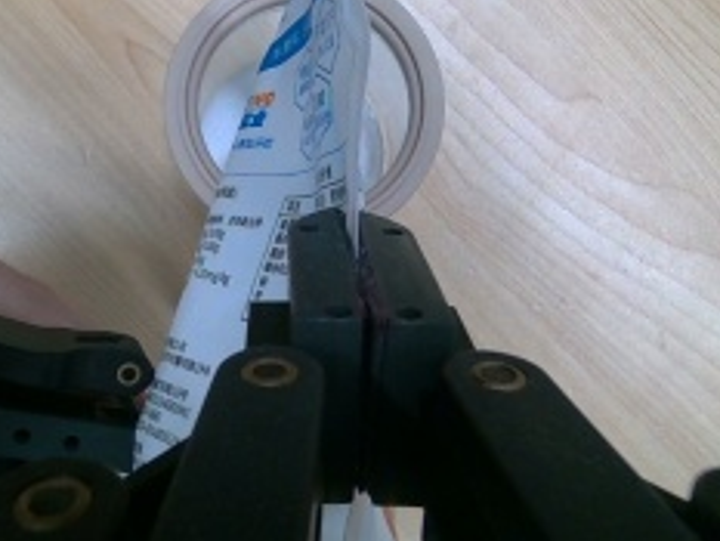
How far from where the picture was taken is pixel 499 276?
291mm

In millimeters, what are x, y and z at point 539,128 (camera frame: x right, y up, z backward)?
(75, 60, -291)

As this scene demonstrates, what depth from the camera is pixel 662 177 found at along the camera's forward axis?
29.9 cm

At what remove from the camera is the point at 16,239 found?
0.860ft

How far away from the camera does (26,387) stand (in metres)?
0.129

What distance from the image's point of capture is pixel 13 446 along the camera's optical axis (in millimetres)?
129

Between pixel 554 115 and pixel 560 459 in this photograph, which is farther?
pixel 554 115

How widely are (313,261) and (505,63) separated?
0.725 ft

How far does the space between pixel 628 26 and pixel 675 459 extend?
18.6 centimetres

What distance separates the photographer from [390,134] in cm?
19.5

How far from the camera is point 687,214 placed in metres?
0.301

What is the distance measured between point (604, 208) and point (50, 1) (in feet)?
0.814

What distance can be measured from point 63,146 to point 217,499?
0.246 meters

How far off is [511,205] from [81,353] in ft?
0.673

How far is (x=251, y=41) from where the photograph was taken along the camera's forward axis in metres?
0.190

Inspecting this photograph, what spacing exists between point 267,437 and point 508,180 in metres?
0.243

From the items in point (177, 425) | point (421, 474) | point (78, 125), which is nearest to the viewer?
point (421, 474)

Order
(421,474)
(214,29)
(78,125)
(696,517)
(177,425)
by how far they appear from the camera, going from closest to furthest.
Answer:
(696,517) < (421,474) < (177,425) < (214,29) < (78,125)

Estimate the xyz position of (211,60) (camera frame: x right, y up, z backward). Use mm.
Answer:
(-42, 59, -183)

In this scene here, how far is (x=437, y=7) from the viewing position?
0.284 meters

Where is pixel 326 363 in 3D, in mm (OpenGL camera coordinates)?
(-4, -11, -84)

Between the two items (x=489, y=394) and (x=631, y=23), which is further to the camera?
(x=631, y=23)

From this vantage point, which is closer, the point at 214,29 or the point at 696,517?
the point at 696,517
